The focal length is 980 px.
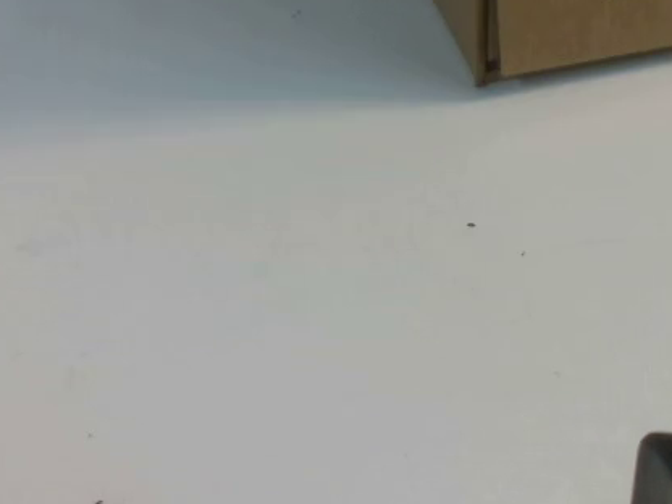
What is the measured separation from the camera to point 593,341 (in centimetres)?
30.0

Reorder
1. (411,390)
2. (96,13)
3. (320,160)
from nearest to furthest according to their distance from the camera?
(411,390), (320,160), (96,13)

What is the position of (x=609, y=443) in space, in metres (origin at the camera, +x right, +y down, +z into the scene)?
(0.076, 0.053, 0.270)

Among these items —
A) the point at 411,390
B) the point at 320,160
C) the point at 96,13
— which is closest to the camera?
the point at 411,390

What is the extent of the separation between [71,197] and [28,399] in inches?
4.32

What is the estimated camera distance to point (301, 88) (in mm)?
440

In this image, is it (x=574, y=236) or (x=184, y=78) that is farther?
(x=184, y=78)

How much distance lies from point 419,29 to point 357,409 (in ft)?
0.786

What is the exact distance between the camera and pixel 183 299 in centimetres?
33.5

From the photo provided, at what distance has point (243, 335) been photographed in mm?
319

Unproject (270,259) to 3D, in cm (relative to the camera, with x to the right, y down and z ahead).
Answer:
(-2.3, 0.3, 34.8)

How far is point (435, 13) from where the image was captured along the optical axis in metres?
0.481

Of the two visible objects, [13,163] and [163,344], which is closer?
[163,344]

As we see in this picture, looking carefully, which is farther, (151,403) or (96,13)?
(96,13)

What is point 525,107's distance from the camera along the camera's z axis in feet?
1.339

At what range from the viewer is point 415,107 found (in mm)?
417

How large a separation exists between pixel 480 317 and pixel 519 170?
0.083 meters

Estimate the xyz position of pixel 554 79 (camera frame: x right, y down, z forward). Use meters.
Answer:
(0.093, -0.073, 0.422)

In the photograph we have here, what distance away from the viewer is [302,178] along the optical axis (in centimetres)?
38.5

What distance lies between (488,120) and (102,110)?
6.73 inches

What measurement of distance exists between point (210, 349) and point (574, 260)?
0.411 ft

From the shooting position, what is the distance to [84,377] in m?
0.310

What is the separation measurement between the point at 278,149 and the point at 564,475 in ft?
0.635
